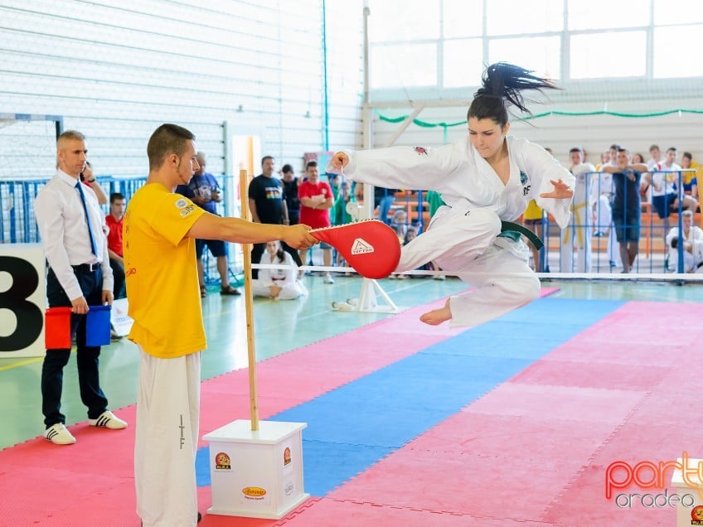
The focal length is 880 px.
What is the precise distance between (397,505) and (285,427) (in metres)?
0.63

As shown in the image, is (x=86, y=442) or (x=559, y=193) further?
(x=86, y=442)

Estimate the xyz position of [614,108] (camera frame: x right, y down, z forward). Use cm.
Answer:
(494, -292, 1662)

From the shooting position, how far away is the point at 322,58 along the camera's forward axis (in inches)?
637

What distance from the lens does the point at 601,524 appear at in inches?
148

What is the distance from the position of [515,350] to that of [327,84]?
9.92 metres

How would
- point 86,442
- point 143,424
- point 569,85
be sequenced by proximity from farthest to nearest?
point 569,85, point 86,442, point 143,424

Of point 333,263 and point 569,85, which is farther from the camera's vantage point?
point 569,85

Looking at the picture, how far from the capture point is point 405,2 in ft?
58.5

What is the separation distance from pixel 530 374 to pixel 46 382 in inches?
138

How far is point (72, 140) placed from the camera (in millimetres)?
5004

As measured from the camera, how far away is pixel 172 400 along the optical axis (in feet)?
11.9

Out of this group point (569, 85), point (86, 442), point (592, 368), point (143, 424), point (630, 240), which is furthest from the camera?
point (569, 85)

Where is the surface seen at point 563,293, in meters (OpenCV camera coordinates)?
(2.67, 0.38, 11.14)

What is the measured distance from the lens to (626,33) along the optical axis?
16383mm

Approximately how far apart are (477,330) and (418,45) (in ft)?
34.3

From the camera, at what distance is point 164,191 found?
360 centimetres

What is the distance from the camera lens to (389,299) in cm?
989

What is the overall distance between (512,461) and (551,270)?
898cm

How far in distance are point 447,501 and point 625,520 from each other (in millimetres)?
782

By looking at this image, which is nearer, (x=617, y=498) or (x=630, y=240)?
(x=617, y=498)

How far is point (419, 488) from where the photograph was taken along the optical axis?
167 inches

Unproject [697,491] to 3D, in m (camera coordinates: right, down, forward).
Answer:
(1.28, 0.85, 3.29)
